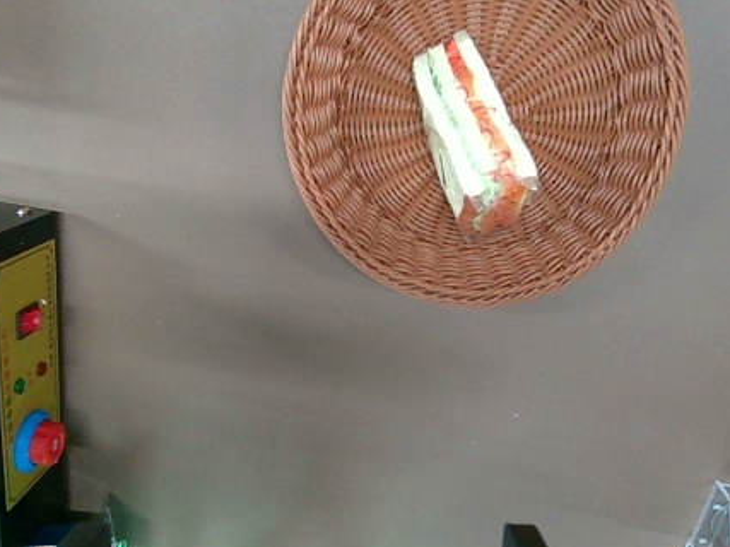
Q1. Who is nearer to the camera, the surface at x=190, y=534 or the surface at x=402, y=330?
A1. The surface at x=402, y=330.

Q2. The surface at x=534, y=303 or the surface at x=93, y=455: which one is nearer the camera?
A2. The surface at x=534, y=303.

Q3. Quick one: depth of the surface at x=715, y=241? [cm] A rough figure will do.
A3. 56 cm.

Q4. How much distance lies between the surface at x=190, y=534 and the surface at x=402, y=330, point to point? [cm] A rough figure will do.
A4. 34 cm.

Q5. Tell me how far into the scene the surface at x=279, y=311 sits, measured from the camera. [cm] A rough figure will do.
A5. 62 cm.

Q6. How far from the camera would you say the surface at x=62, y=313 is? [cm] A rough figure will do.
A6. 64 cm.

